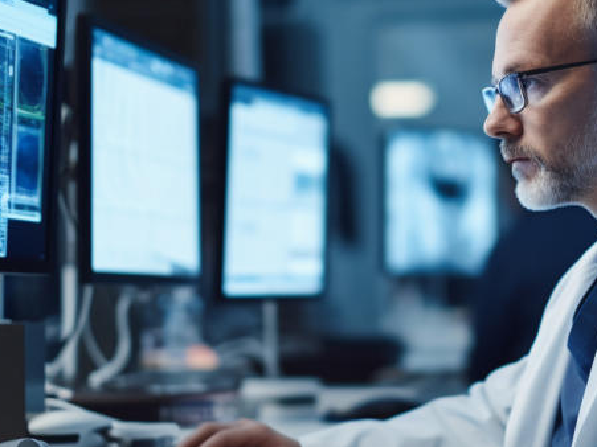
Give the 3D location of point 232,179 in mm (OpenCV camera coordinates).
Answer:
(-121, -82, 2069)

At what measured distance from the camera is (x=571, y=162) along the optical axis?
4.74ft

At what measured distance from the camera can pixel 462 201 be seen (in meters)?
4.20

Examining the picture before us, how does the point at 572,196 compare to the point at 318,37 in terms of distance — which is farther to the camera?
the point at 318,37

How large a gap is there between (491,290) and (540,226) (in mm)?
205

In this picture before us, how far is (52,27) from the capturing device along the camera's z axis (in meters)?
1.41

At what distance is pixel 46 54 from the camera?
1.41 meters

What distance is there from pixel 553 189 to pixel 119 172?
643 millimetres

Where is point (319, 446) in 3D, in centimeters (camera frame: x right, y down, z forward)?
(3, 29, 143)

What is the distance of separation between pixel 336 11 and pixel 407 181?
2.03 meters

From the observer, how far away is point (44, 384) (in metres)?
1.45

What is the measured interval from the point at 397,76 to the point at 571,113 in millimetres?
4669

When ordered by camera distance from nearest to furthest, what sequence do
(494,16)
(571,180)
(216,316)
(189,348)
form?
(571,180), (189,348), (216,316), (494,16)

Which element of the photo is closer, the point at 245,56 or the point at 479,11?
the point at 245,56

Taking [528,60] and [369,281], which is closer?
[528,60]

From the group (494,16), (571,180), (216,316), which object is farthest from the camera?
(494,16)

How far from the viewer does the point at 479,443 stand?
151 centimetres

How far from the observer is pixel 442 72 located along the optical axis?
6.08 m

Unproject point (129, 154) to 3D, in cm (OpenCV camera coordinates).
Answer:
(-26, -11, 171)

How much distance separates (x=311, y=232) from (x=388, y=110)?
150 inches

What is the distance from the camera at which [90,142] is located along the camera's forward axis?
5.20 feet

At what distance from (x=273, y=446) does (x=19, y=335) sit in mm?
337

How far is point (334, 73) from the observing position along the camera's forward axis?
5.87m
